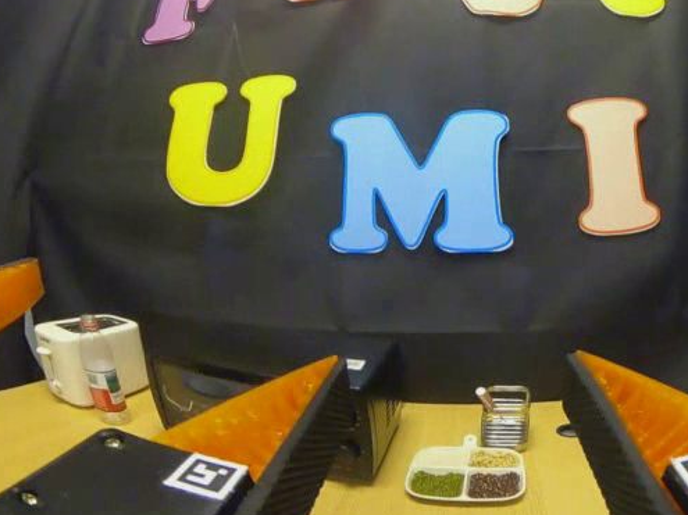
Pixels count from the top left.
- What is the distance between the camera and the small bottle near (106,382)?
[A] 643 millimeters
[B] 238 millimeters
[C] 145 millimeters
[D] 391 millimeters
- [A] 643 millimeters
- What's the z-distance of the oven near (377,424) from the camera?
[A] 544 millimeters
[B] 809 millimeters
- [A] 544 millimeters
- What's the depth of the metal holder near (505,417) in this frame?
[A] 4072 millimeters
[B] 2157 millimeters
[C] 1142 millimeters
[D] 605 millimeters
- [D] 605 millimeters
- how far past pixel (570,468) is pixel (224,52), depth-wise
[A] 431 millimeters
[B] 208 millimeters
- [A] 431 millimeters
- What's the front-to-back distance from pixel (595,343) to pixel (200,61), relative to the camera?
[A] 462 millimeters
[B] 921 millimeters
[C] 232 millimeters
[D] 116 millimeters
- [C] 232 millimeters
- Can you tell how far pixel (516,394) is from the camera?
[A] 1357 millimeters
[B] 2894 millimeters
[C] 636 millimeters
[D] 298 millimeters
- [C] 636 millimeters
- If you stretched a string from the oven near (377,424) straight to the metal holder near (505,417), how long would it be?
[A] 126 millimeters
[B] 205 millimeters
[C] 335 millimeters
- [B] 205 millimeters
